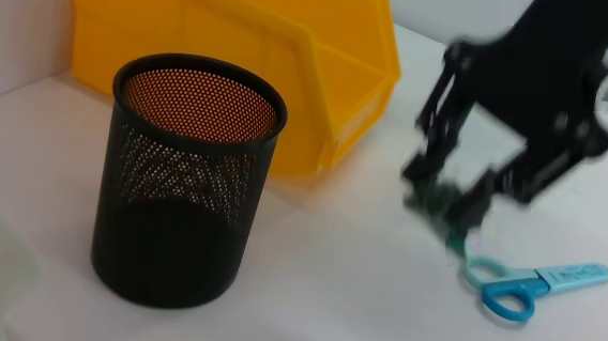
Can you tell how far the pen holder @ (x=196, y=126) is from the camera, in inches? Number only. 14.2
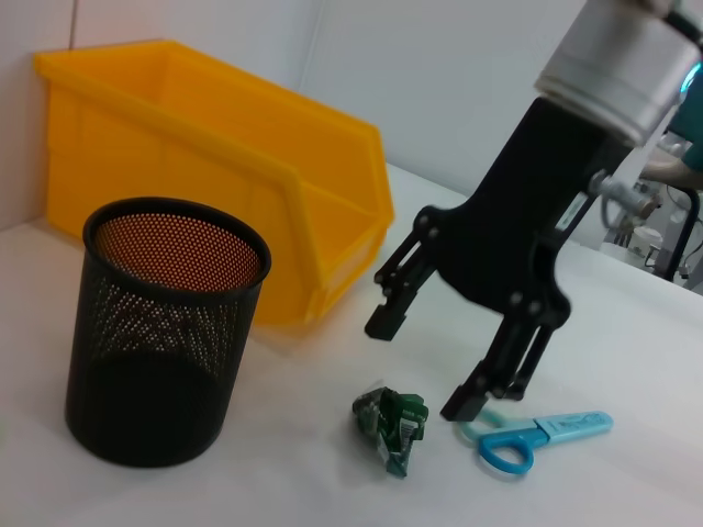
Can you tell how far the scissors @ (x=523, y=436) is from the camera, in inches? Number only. 16.2
